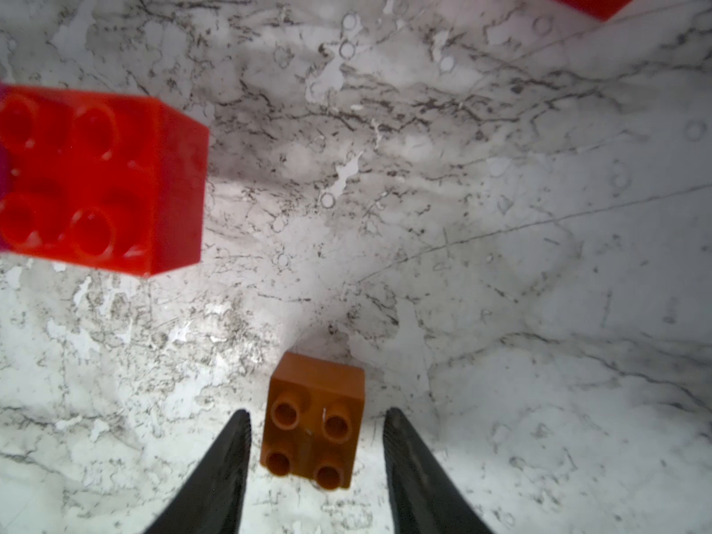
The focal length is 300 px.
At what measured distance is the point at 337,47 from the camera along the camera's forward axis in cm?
10.2

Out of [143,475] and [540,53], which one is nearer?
[540,53]

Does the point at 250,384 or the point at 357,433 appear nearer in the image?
the point at 357,433

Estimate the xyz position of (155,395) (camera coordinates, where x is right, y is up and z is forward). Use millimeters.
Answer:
(-87, -52, 120)

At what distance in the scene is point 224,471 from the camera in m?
0.069

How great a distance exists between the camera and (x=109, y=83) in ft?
0.341

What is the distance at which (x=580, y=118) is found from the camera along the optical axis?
0.342ft

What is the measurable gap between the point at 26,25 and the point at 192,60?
74mm

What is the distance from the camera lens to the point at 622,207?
0.108m

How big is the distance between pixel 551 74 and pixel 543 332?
0.079 metres

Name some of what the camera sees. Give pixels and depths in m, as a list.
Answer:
- orange brick [312,443]: 0.097 m

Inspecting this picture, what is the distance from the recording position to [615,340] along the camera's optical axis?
0.373ft

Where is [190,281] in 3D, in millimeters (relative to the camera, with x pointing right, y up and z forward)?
(-67, -5, 113)

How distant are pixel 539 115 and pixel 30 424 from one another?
0.242m

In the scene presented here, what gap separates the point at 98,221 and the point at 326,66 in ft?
0.281

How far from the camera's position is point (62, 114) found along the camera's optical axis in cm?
5.3

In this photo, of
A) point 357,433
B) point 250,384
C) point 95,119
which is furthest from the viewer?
point 250,384

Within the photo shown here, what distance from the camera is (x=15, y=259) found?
0.373ft
